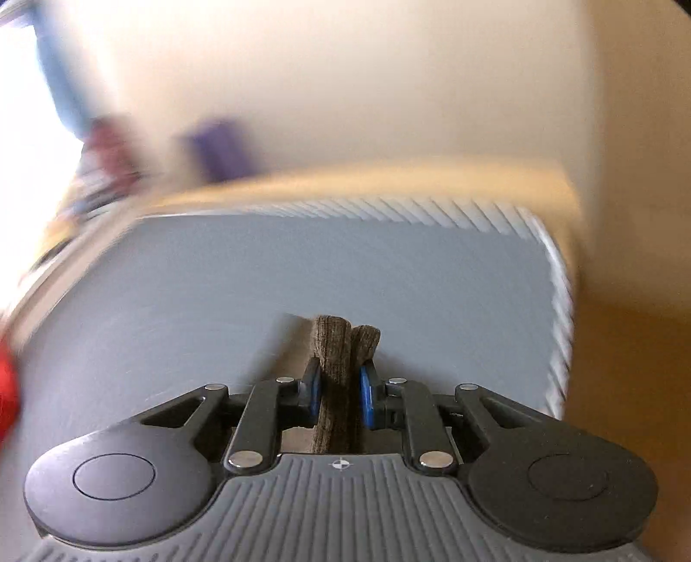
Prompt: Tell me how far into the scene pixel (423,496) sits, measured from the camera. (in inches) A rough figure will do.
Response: 2 in

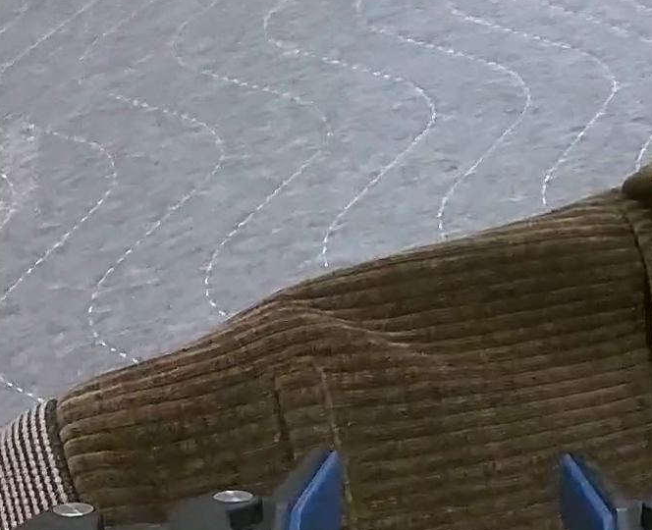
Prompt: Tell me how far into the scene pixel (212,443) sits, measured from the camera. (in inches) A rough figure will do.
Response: 9 in

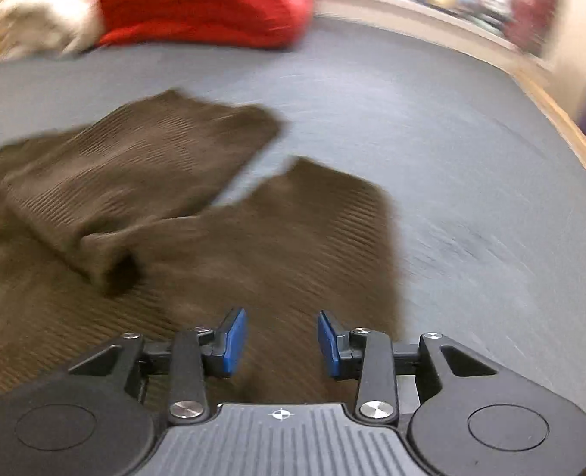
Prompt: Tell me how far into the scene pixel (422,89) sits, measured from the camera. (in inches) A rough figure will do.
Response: 25 in

